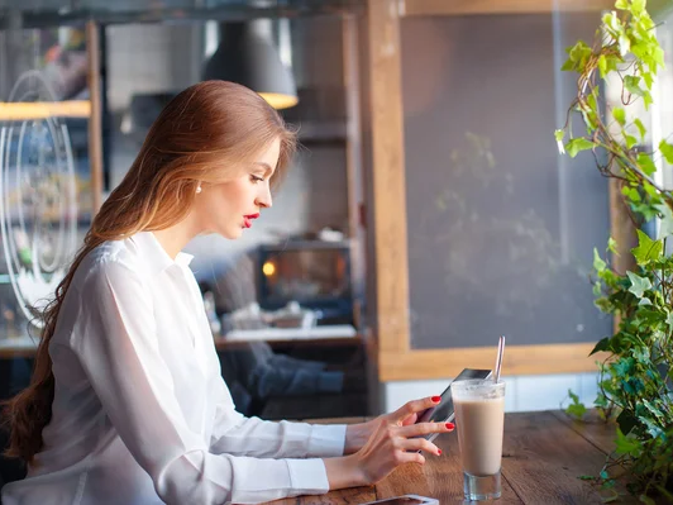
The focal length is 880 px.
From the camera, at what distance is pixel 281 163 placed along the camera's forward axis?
7.06 ft

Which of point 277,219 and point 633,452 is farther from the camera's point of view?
point 277,219

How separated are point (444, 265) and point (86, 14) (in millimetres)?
1951

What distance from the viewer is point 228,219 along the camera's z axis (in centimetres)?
180

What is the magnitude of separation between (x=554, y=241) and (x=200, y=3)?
6.04 feet

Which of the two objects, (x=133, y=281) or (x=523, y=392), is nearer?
(x=133, y=281)

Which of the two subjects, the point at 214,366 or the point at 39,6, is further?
the point at 39,6

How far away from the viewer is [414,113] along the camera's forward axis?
3.19 metres

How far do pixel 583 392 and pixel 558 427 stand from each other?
1.29 m

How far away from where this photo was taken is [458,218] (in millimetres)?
3215

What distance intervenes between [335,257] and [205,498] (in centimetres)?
434

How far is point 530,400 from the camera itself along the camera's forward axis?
3.16m

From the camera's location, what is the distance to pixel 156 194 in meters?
1.75

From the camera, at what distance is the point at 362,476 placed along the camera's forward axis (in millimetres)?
1491

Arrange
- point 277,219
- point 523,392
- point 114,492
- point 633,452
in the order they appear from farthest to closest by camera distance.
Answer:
point 277,219
point 523,392
point 114,492
point 633,452

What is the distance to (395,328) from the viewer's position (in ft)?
10.5

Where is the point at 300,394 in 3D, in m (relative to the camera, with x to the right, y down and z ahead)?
(-0.15, 0.59, 3.65)

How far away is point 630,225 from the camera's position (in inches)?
123

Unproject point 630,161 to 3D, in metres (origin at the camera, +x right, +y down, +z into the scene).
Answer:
(0.43, -0.13, 1.29)

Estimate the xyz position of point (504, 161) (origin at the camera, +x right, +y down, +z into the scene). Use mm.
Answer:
(608, -331, 3190)

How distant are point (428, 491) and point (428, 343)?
5.73ft

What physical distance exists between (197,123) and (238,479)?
69 cm

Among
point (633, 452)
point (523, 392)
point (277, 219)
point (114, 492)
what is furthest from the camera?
point (277, 219)
